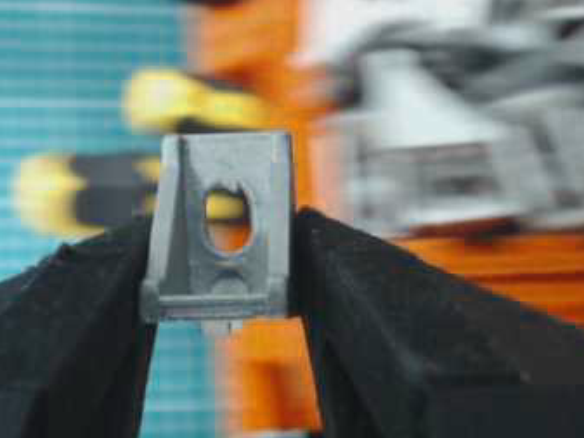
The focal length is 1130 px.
Input: how far away is the point at (136, 284) from the camera in this shot
Measure in centimetres. Leave out the unit.
Output: 13.4
Input: In the actual world, the point at (111, 258) is how far from the point at (357, 168) (centimetres)? Leave out the unit.
Output: 19.0
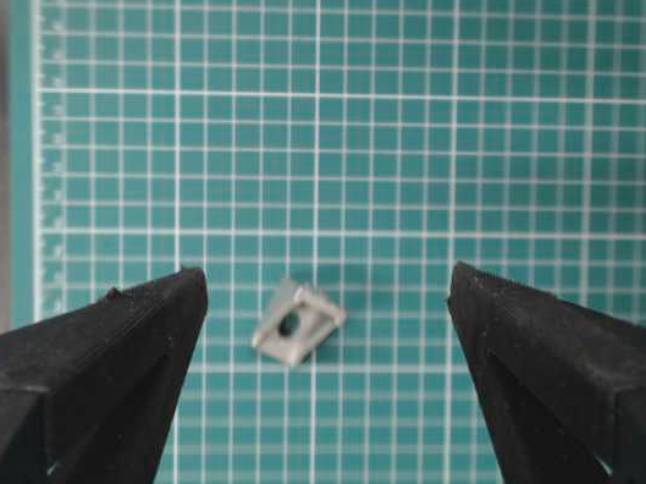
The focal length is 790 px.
Input: how far away is the point at (76, 89) from the camera in this shot
Measure in centimetres. Leave out the unit.
Output: 27.6
Input: In the actual world, the point at (572, 144) is how far from the point at (548, 22) (centimetres)? Leave out the unit.
Output: 4.4
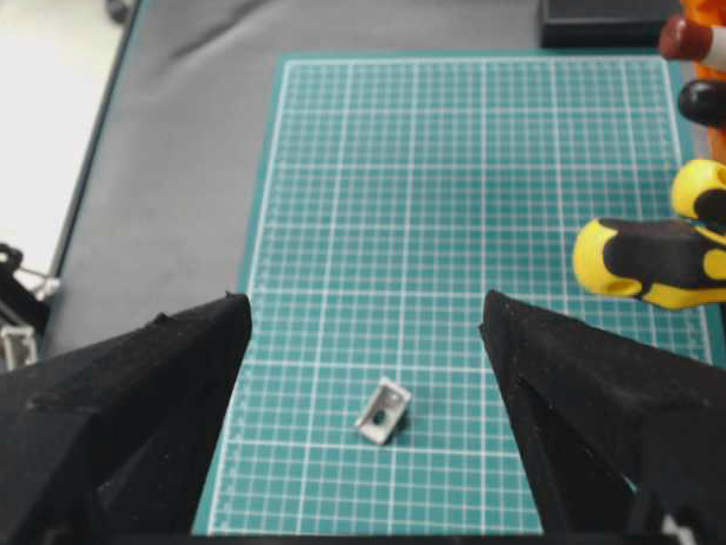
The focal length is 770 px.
Input: how far away is the point at (338, 319) from the camera in this shot
Measure in centimetres. Leave out the unit.
Output: 47.0
Input: In the actual world, the point at (117, 95) is how far from the point at (338, 319) (centimetres)? Leave out the unit.
Output: 25.2
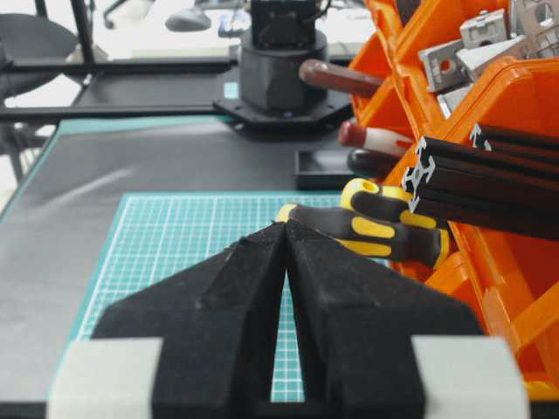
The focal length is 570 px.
Input: how far away is the point at (213, 51) from the camera in this shot
Measure in centimetres. Leave out the unit.
Output: 95.6
Input: In the actual world, the point at (406, 72) is how far from the point at (555, 29) (centimetres)? Leave out the unit.
Output: 7.4
